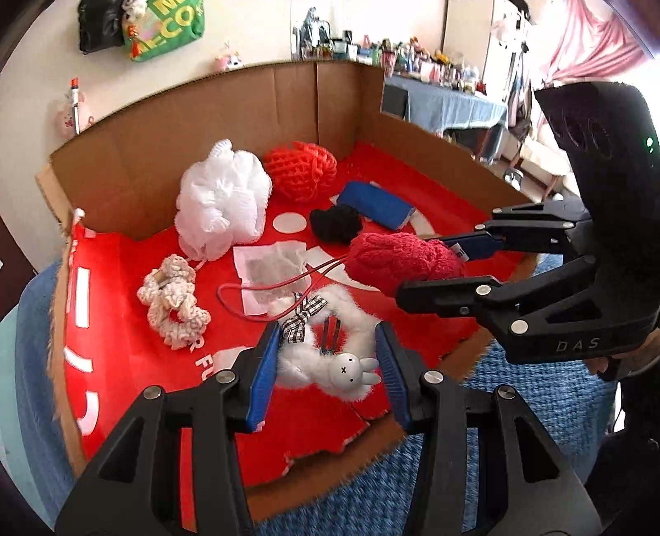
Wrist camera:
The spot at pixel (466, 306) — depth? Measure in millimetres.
103 mm
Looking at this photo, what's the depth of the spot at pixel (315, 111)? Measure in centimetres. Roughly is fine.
25 cm
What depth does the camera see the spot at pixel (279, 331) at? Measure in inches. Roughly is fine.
4 in
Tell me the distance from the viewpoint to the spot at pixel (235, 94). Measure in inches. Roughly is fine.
7 in
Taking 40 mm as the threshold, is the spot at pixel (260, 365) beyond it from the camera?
yes
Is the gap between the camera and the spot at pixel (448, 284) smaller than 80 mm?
no
